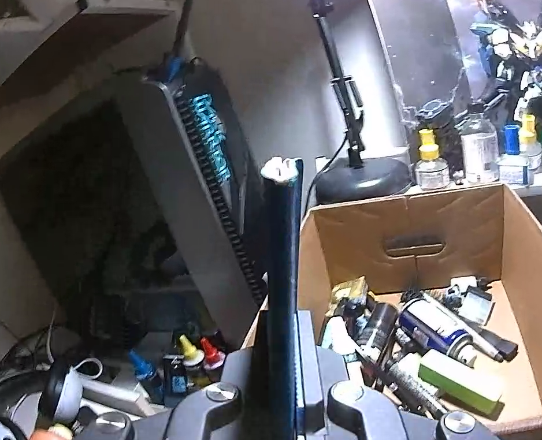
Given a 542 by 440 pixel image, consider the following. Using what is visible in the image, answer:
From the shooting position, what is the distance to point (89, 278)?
2.057 feet

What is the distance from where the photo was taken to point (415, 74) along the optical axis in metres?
0.448

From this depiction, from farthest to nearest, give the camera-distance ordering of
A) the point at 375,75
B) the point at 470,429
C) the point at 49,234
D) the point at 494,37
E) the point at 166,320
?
the point at 166,320 → the point at 49,234 → the point at 375,75 → the point at 494,37 → the point at 470,429

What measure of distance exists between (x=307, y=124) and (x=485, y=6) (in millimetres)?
372

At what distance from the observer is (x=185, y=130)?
0.424 meters

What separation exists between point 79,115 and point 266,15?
35.0 cm

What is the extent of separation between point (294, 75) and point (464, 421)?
60.2cm

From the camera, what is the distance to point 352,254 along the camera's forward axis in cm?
49.2

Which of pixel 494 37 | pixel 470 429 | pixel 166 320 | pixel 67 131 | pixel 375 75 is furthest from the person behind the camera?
pixel 166 320

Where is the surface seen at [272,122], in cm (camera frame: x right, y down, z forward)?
(0.2, -17.8, 63.2)

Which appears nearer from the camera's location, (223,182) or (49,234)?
(223,182)

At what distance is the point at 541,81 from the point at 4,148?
0.995m

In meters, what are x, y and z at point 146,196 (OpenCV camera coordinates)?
(-0.175, -0.034, 0.481)

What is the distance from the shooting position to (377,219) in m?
0.460

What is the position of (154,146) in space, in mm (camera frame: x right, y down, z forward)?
(-147, -92, 428)

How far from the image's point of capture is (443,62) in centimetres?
46.2

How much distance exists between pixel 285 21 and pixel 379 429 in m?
0.617

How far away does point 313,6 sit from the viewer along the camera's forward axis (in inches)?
18.41

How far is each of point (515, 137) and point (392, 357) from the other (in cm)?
32.3

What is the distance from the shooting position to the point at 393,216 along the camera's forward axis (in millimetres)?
452

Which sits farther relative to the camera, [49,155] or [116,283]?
[116,283]

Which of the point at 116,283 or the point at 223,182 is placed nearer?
the point at 223,182

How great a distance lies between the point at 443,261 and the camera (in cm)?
45.3
